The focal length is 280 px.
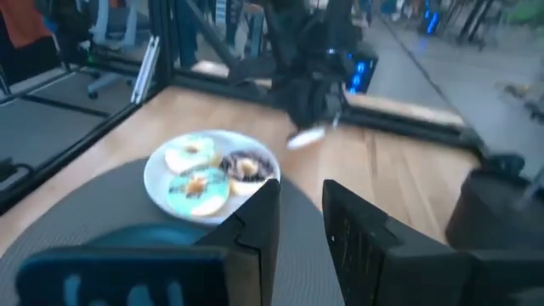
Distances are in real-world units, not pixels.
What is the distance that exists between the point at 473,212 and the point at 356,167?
0.632ft

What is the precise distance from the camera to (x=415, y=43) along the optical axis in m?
3.918

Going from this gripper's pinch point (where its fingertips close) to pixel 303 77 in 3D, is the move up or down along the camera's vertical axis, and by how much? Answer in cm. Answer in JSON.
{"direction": "up", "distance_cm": 10.5}

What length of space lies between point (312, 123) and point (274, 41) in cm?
10.7

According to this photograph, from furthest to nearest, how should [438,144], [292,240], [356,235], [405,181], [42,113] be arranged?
1. [42,113]
2. [438,144]
3. [405,181]
4. [292,240]
5. [356,235]

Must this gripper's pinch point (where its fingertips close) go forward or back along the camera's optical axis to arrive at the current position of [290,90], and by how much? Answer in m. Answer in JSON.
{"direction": "forward", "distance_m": 0.218}

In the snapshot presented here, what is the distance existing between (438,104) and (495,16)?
243.9 centimetres

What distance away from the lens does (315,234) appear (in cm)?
36.5

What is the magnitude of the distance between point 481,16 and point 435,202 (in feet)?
16.201

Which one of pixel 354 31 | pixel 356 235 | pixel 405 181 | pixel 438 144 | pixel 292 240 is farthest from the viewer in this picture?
pixel 438 144

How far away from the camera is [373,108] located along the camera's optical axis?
0.663 meters

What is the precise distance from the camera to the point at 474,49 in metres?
4.240

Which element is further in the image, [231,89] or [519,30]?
[519,30]

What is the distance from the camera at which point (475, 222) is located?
337 mm

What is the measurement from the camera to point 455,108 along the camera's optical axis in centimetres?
291.6

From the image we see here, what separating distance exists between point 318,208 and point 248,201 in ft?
1.090

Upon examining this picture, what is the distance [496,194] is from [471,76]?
13.833 ft

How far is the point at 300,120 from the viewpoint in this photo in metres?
0.343

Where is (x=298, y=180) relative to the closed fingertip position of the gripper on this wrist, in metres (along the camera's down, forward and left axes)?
(0.028, 0.337, -0.032)

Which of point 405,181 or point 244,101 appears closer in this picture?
point 405,181

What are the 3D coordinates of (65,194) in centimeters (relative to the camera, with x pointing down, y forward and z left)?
(5.5, 35.8, 27.2)

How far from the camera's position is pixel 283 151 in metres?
0.505

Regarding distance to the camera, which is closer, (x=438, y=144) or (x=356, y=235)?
(x=356, y=235)

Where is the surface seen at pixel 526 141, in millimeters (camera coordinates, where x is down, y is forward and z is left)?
(-98, 2554, -2379)

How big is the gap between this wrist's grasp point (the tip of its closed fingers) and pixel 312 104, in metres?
0.244

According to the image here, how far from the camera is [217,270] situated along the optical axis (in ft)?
0.112

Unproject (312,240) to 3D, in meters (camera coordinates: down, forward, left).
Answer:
(0.115, 0.356, -0.052)
